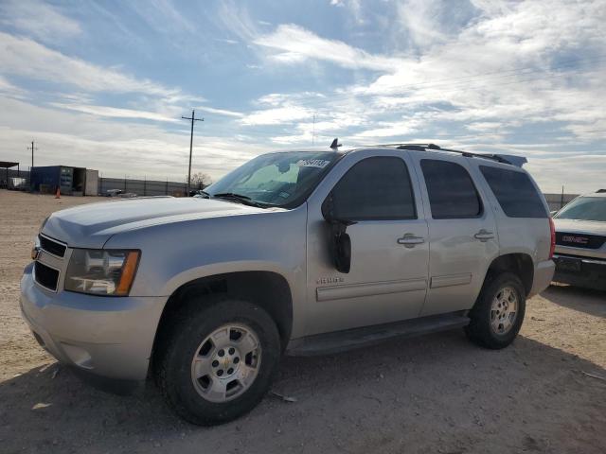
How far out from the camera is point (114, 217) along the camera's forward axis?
10.8 feet

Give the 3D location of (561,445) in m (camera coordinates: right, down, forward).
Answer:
(1.72, 1.46, 3.34)

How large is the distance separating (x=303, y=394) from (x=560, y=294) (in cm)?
623

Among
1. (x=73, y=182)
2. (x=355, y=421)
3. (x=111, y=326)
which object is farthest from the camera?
(x=73, y=182)

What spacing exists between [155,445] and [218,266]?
1145 mm

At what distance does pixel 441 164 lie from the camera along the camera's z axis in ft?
15.8

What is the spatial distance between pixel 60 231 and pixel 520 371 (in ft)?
13.4

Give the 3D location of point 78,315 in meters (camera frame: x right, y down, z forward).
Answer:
(-1.29, 0.51, 2.88)

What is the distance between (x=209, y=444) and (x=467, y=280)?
111 inches

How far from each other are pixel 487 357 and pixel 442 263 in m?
1.29

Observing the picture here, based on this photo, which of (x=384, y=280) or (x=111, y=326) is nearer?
(x=111, y=326)

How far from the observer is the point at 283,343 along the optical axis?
3.71 meters

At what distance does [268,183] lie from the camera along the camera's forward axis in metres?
4.19

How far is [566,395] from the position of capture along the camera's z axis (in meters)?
4.17

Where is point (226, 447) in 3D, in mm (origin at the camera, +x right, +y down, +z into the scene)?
(-466, 1352, 3068)

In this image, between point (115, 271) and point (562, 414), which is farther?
point (562, 414)

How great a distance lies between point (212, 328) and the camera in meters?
3.19

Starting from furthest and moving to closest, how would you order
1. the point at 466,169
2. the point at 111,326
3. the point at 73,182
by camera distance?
the point at 73,182
the point at 466,169
the point at 111,326

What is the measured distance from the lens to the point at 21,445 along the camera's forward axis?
2.95m

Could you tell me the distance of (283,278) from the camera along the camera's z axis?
354cm

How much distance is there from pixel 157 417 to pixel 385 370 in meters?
2.05

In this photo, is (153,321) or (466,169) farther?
(466,169)

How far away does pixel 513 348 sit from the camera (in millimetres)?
5344
